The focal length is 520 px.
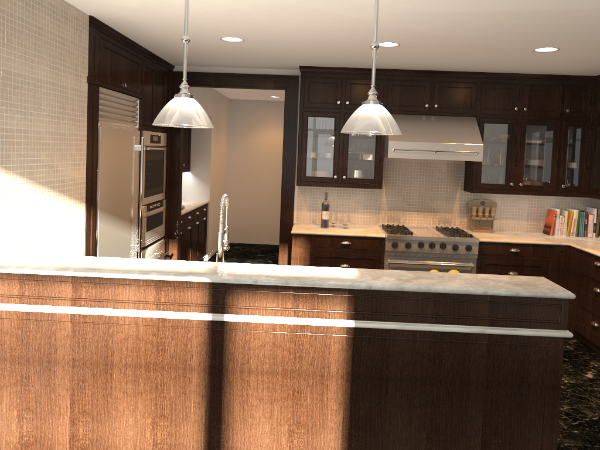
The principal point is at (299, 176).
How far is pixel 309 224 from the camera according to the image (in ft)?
18.5

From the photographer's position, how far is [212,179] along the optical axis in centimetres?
800

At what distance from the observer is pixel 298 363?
249cm

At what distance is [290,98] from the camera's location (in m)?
5.71

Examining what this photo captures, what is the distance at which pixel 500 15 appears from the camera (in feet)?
10.5

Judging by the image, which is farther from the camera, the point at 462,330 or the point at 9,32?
the point at 9,32

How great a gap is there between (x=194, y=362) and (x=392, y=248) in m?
2.97

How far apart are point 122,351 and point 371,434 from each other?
1268 mm

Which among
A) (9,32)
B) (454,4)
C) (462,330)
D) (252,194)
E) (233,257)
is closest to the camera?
(462,330)

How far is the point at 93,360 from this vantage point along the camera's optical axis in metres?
2.52

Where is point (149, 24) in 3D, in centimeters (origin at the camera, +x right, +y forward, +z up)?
(-110, 380, 112)

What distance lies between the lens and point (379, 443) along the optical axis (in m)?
2.49

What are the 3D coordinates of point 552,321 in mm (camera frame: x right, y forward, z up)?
(1190, 2434, -686)

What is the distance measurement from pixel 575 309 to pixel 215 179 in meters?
5.29

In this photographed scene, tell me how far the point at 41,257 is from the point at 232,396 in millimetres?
1228

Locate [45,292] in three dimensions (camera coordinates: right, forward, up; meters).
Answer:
(-1.23, 2.51, -0.56)

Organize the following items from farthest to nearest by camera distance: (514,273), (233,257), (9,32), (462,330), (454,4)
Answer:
(233,257) → (514,273) → (454,4) → (9,32) → (462,330)

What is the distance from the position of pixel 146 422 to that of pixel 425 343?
1406 millimetres

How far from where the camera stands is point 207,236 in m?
7.82

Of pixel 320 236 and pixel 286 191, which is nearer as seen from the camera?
pixel 320 236

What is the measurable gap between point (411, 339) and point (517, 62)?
10.7 ft

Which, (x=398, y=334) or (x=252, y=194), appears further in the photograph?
(x=252, y=194)

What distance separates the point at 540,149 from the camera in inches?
212
